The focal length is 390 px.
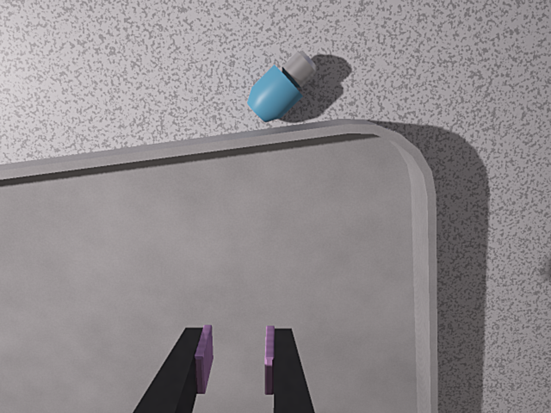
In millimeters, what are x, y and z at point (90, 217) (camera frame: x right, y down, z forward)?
(-105, 6, 221)

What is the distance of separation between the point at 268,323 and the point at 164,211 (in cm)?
9.4

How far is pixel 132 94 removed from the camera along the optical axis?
0.668 feet

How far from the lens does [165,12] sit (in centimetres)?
19.2

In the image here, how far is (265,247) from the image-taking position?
0.226 meters

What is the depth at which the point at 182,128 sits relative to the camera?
209 mm

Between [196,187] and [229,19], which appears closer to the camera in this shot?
[229,19]

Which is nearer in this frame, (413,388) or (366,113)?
(366,113)

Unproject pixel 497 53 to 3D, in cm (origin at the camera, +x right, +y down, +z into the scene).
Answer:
(11.2, -7.7, 19.7)

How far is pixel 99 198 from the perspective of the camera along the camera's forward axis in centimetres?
21.8

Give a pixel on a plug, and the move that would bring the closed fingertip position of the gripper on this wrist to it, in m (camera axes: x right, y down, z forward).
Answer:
(281,88), offset (0.013, -0.094, 0.071)

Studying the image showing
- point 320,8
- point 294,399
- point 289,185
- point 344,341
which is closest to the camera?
point 294,399

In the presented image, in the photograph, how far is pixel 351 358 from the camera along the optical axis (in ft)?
0.819

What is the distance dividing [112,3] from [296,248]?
0.520ft

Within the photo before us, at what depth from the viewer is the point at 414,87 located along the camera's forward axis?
202 millimetres

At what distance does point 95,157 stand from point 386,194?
0.153 meters

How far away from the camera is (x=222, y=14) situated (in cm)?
19.2

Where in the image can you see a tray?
(223, 267)

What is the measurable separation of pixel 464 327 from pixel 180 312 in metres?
0.178
